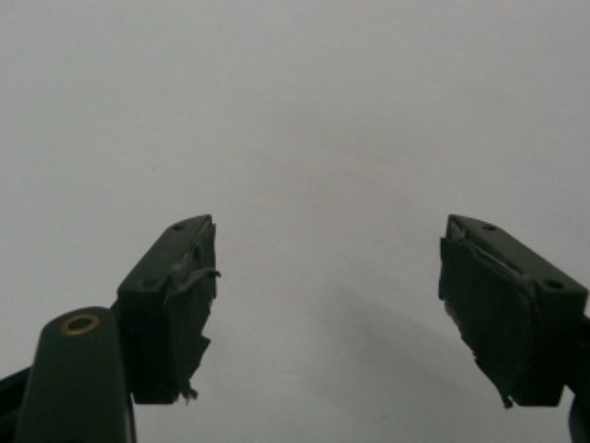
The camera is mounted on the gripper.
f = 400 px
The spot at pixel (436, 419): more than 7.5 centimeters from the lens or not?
yes
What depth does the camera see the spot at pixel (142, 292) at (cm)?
6.7 centimeters
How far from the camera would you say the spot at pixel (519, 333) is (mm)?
70 millimeters
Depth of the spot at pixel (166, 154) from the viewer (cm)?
17.6 centimeters
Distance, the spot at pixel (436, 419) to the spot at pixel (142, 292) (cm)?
10.2 centimeters
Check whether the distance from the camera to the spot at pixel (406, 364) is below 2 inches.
no
